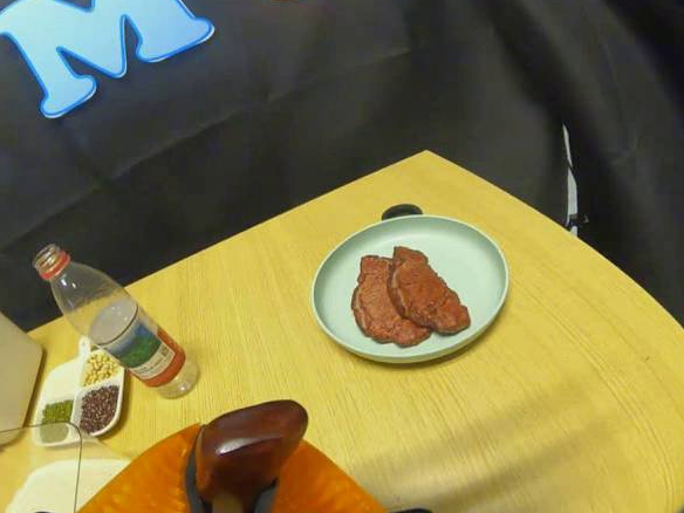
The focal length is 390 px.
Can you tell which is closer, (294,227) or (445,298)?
(445,298)

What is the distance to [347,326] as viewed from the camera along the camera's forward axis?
13.85 inches

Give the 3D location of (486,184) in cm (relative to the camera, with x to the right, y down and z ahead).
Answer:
(20.7, -11.0, 48.8)

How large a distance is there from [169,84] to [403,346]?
53.7 cm

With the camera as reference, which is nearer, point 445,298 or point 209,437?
point 209,437

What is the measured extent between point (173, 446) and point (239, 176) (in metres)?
0.570

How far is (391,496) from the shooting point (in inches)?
8.51

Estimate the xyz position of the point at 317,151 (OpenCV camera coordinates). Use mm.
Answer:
(-34, -208, 639)

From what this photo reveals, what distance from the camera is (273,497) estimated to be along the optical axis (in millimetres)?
81

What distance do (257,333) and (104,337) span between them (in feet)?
0.537

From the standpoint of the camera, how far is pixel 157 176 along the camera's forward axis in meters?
0.553

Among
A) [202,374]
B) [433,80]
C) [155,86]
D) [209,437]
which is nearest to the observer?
[209,437]

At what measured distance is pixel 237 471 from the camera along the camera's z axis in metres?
0.077

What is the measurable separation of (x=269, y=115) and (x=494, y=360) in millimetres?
522

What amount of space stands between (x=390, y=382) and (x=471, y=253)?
0.557 feet

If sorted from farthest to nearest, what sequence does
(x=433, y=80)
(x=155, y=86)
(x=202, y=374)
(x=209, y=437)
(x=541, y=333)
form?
(x=433, y=80) > (x=155, y=86) > (x=202, y=374) > (x=541, y=333) > (x=209, y=437)

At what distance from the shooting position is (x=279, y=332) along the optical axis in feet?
1.249

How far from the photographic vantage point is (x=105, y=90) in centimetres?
45.4

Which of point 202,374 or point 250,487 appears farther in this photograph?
point 202,374

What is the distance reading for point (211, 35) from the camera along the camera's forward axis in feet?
1.581

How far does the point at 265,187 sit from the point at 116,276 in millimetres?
335

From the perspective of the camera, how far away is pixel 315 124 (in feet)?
2.014

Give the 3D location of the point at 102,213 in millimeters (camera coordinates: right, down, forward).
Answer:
(-400, -88, 540)
